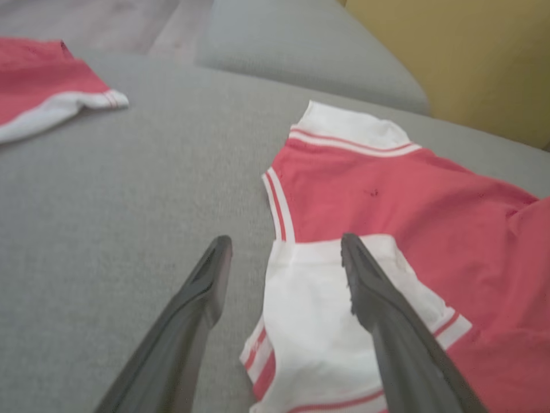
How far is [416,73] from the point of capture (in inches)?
31.64

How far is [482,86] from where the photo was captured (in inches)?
24.04

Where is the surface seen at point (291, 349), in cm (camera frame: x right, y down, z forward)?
(0.9, 7.5, 14.4)

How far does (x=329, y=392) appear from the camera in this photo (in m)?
0.137

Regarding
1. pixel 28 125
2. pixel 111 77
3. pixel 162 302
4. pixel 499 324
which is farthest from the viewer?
pixel 111 77

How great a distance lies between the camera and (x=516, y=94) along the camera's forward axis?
591mm

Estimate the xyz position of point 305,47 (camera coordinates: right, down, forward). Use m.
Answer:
(0.068, -0.353, 0.629)

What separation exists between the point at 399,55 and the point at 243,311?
1.004m

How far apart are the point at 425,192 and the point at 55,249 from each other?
291 mm

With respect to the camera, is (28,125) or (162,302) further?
(28,125)

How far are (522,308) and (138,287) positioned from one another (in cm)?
27.3

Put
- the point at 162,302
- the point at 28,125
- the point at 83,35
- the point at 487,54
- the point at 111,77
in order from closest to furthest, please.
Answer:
the point at 162,302
the point at 28,125
the point at 111,77
the point at 487,54
the point at 83,35

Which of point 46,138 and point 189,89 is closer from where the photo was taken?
point 46,138

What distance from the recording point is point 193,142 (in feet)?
0.869

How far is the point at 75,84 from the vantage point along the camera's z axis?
0.919 feet

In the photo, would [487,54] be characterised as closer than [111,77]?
No

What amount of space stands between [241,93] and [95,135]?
0.178 metres

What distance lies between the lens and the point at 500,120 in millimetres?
635

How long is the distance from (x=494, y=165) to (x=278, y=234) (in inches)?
13.88

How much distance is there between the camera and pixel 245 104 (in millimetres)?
338

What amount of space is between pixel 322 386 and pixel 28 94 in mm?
338

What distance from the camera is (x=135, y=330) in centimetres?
15.4

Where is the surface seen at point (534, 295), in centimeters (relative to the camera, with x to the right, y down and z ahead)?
(21.0, 7.2, 20.8)
